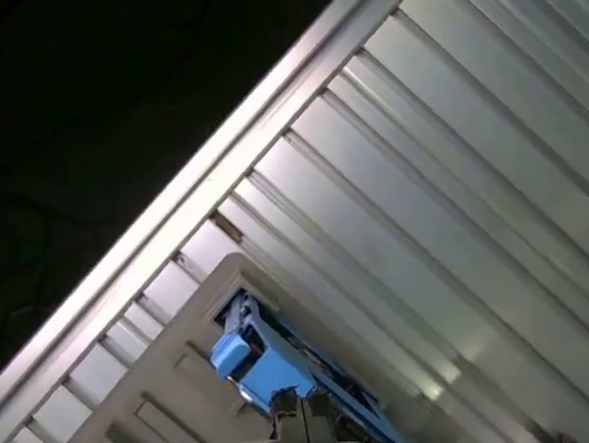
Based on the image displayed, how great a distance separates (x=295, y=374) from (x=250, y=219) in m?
0.171

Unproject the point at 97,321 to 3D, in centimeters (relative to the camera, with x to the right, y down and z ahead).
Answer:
(-14.0, 7.1, 35.5)

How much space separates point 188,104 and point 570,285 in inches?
37.37

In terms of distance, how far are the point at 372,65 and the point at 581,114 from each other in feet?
0.527

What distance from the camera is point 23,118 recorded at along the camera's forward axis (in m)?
1.122

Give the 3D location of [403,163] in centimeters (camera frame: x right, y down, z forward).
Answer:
(7.8, -4.2, 37.8)

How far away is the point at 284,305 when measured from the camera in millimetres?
363

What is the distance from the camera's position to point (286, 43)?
1.193 metres

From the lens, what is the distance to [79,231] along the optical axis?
1.142 metres

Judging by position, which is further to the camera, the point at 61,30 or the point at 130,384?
the point at 61,30

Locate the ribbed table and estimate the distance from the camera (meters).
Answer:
(466,162), 0.383 meters

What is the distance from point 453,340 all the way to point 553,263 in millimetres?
93

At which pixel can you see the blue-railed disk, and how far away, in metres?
[232, 358], 0.203 metres

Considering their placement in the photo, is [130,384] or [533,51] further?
[533,51]

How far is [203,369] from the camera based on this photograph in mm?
346

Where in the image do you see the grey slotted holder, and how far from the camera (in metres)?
(168,371), 0.351 metres

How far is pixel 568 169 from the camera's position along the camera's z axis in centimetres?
39.1

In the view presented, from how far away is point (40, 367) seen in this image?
13.86 inches

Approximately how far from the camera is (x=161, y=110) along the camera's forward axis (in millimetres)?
1157

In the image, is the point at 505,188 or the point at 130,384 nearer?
the point at 130,384
